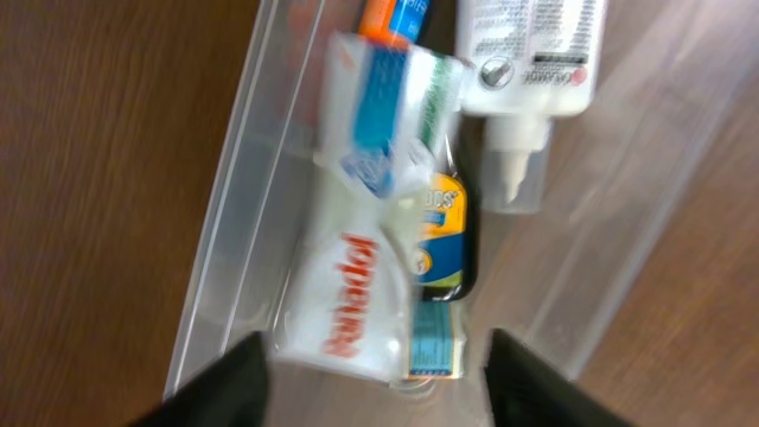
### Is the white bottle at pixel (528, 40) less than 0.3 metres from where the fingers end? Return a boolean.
True

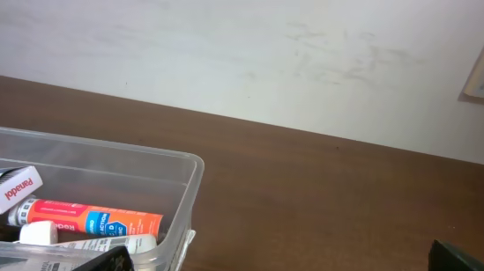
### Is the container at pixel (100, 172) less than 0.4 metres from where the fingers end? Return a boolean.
True

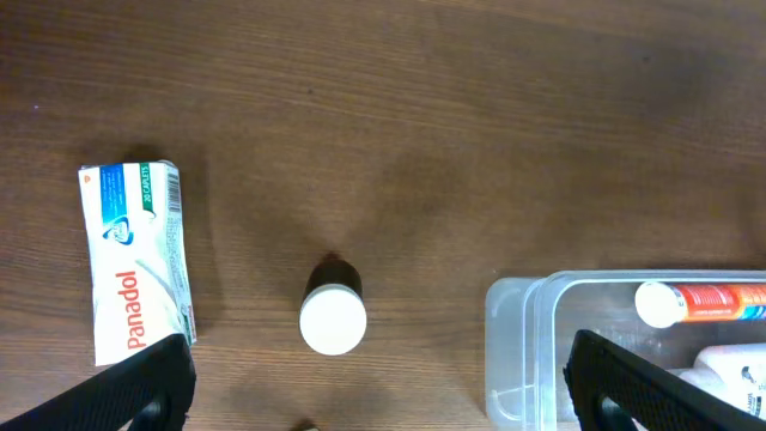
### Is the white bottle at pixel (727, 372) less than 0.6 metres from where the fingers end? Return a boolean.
True

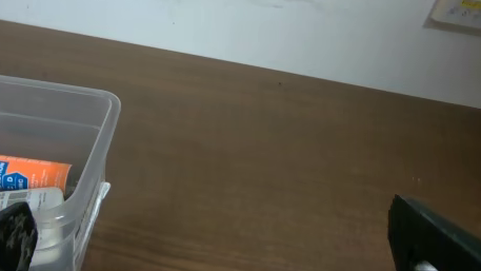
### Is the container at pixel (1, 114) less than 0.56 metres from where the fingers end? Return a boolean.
True

